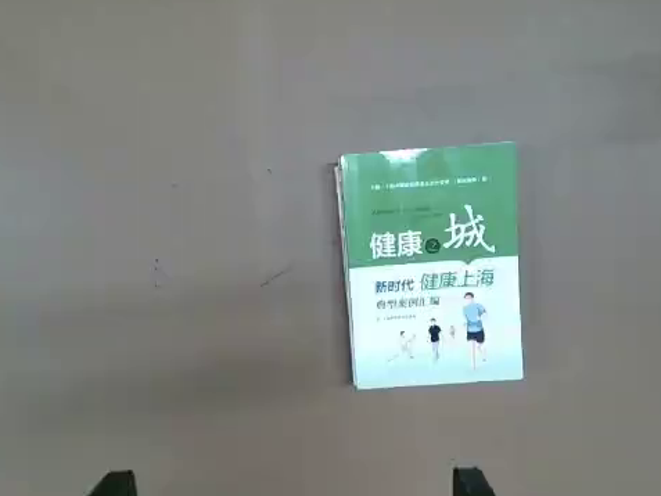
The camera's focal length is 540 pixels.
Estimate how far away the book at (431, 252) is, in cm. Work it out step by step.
Physical span: about 23.6 cm
Edges: (425, 150), (439, 383)
Apparent span = sqrt((439 - 425)^2 + (383 - 150)^2) = 233 px
Depth = focal length * physical span / apparent span = 540 * 23.6 / 233 = 54.7 cm
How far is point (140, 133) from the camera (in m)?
0.566
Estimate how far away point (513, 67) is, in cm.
56.0
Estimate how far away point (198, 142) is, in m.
0.567
